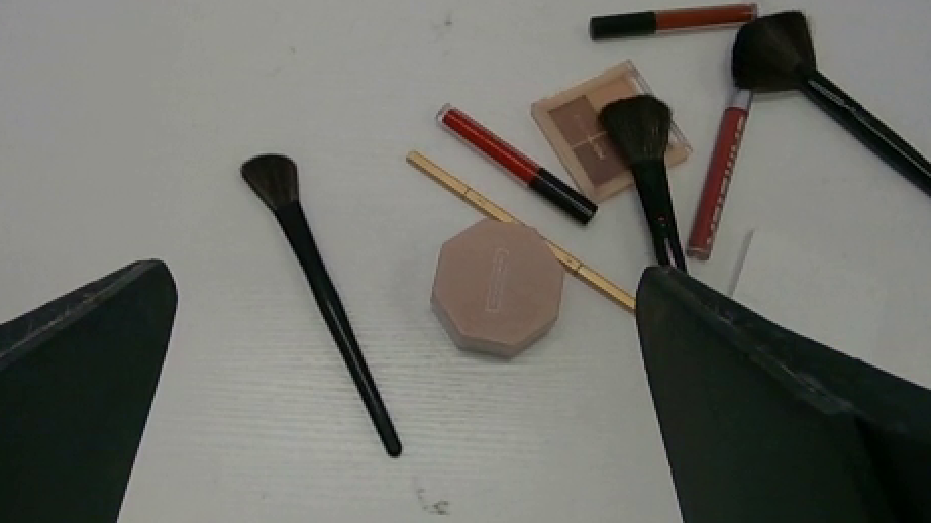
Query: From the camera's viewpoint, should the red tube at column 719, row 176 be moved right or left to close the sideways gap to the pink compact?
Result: left
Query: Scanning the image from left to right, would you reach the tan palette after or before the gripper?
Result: after
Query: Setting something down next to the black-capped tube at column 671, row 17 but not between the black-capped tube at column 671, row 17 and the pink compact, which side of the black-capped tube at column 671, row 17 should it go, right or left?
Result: right
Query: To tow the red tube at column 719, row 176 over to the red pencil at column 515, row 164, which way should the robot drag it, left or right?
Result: left
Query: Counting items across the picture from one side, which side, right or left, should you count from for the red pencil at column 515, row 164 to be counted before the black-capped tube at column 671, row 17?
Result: left
